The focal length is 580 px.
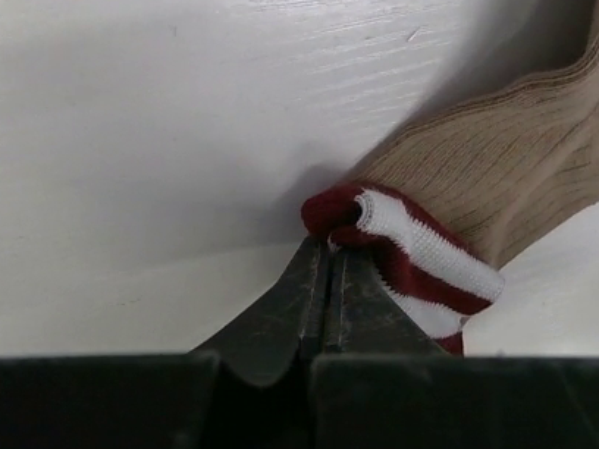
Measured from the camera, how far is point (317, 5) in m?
0.111

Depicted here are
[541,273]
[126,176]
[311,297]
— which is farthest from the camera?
[541,273]

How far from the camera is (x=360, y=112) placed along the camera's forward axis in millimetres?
131

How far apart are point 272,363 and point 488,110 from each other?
0.093 meters

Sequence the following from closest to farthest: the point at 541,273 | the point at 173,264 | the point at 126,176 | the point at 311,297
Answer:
the point at 311,297 → the point at 126,176 → the point at 173,264 → the point at 541,273

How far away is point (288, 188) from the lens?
140 millimetres

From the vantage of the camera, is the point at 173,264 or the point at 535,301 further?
the point at 535,301

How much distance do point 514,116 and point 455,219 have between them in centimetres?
3.3

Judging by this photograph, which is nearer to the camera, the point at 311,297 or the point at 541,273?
the point at 311,297

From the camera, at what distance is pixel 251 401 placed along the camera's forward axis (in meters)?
0.045

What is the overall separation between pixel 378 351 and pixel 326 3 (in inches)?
2.73

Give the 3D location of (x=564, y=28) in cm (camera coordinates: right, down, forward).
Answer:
(6.5, -4.8, 13.2)

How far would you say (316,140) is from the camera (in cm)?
13.3

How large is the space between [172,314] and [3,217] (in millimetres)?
51

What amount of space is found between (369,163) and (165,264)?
56 mm

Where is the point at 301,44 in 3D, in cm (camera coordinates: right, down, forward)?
(0.1, -3.7, 11.5)

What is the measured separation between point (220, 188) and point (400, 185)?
4.6cm

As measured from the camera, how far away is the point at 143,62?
0.356 feet

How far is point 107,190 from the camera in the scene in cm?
12.6

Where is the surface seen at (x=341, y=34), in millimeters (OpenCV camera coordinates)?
(9, -39, 116)

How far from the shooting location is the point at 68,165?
0.119m

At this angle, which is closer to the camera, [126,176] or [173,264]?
[126,176]

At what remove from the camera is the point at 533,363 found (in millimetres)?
33
